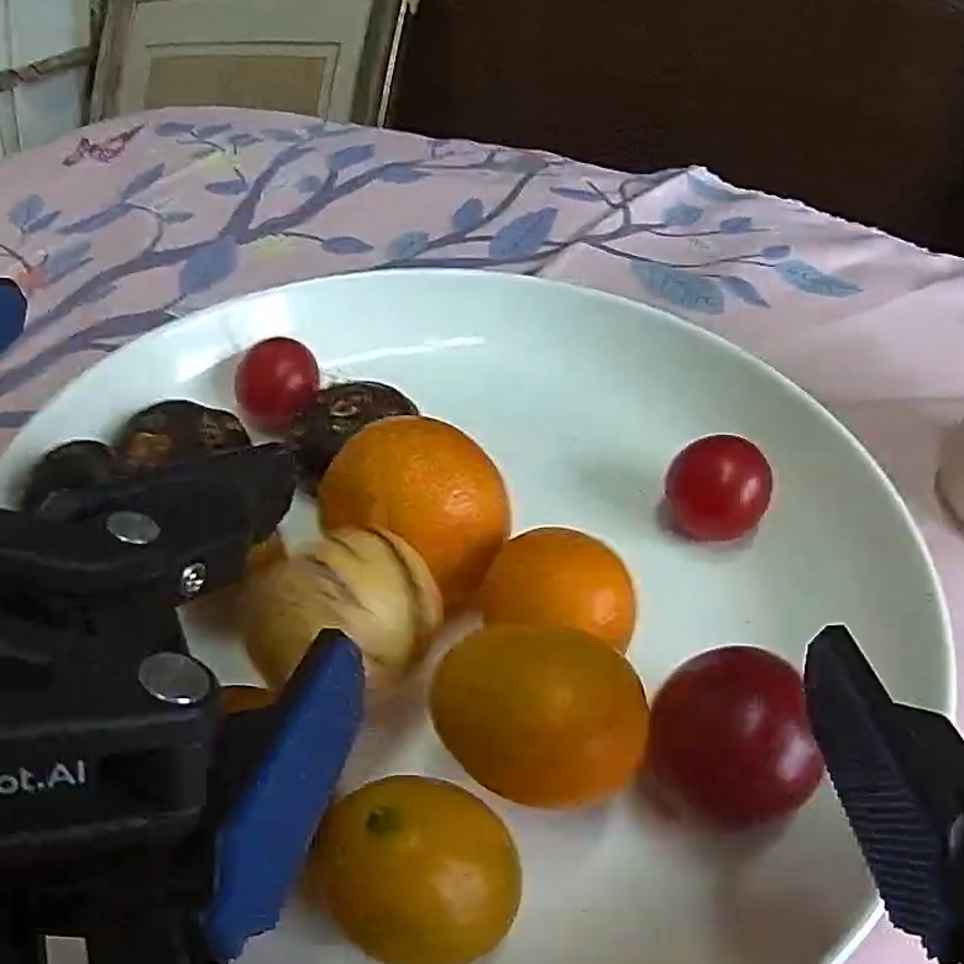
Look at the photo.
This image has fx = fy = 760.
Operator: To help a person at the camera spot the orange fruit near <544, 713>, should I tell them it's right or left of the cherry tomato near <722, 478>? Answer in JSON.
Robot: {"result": "left"}
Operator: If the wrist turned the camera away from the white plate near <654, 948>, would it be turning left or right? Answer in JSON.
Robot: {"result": "left"}
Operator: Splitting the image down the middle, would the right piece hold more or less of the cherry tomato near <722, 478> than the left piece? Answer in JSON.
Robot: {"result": "more"}
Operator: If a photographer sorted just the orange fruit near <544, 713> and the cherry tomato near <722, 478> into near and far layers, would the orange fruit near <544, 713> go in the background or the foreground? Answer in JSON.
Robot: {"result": "the foreground"}
